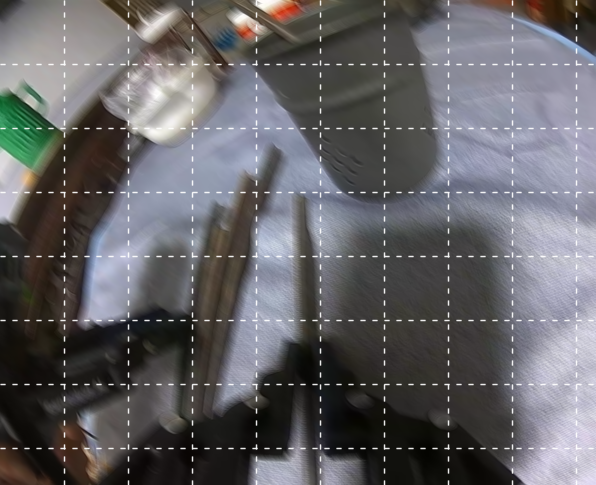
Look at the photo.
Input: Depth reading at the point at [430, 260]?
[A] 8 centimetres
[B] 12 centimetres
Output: B
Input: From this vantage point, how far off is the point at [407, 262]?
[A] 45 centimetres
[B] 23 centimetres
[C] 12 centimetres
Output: C
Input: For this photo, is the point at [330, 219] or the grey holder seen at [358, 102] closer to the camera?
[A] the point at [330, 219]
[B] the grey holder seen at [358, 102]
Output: B
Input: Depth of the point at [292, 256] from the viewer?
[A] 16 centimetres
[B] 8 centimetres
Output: A
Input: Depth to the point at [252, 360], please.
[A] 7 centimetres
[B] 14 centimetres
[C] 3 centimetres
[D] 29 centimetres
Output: B
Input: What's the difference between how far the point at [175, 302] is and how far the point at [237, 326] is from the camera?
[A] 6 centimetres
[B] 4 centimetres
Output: B
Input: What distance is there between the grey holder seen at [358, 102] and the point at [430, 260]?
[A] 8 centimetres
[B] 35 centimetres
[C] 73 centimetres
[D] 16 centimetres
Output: A
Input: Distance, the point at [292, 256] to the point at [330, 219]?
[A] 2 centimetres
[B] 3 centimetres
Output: B
